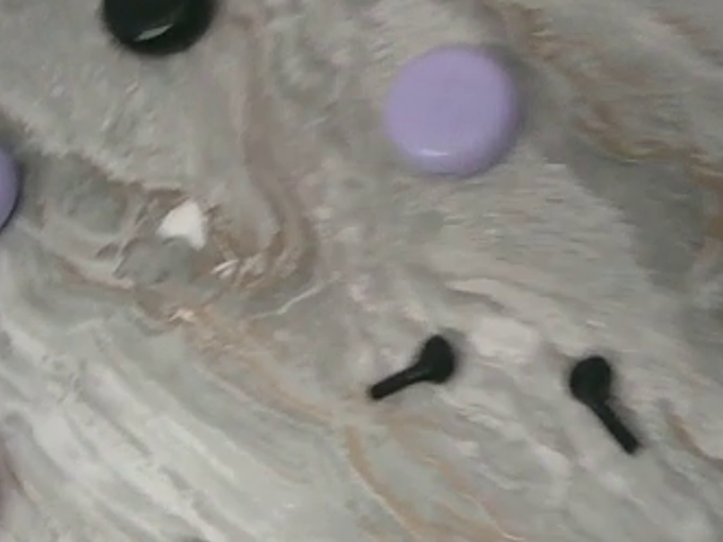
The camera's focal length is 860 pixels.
After a horizontal flip of the image, would the lilac disc at column 451, row 110 sit on the right side of the black disc at column 156, row 7?
No
Dragging a cursor across the photo from the left edge to the right edge, which would it pass first, the black disc at column 156, row 7 or the lilac disc at column 451, row 110?
The black disc
